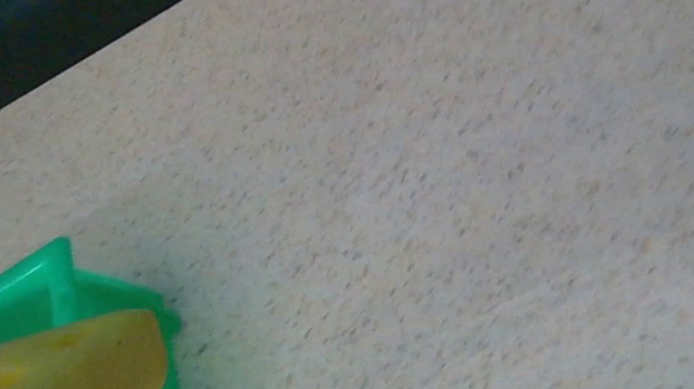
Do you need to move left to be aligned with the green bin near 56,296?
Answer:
Yes.
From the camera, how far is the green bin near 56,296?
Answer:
0.257 meters.
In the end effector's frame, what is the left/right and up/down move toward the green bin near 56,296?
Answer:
Left: 0.175 meters, down: 0.111 meters.
